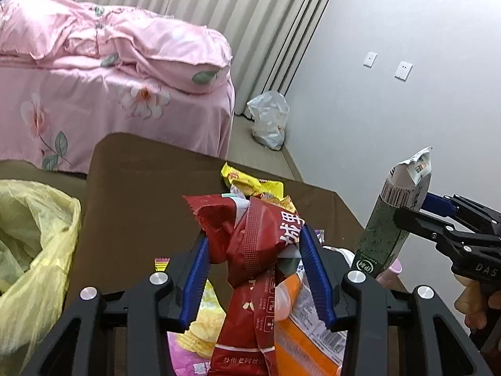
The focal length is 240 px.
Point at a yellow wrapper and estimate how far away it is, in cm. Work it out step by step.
Location: (254, 187)
Opposite edges: (221, 173), (283, 195)
Span in the image = √((283 - 221)² + (195 - 173)²) = 66 px
Real span ≈ 11.9 cm
Distance from the camera = focal length · real span / span in the image = 240 · 11.9 / 66 = 43.3 cm
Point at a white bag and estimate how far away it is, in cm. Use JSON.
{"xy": [269, 109], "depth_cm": 181.2}
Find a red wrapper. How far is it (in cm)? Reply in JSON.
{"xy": [232, 353], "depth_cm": 8.0}
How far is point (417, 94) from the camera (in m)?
0.811
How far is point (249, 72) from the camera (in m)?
2.133
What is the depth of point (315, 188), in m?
0.581
